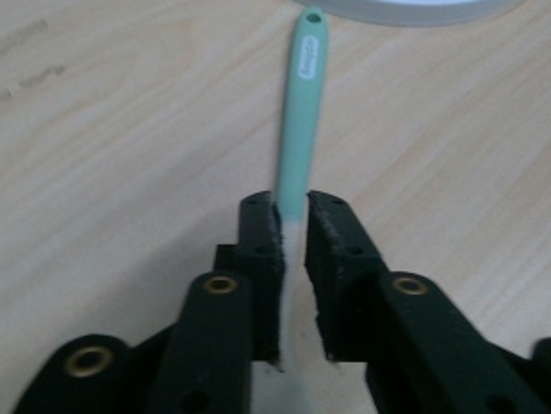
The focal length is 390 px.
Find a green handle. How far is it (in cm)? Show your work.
Location: (305, 79)
Edge pixels: (284, 111), (317, 115)
Apparent span = sqrt((317 - 284)^2 + (115 - 111)^2) = 33 px
True span: about 1.4 cm
Distance = focal length * true span / apparent span = 390 * 1.4 / 33 = 16.5 cm
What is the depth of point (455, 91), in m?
0.171
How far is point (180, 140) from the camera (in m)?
0.150
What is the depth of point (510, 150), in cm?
16.1
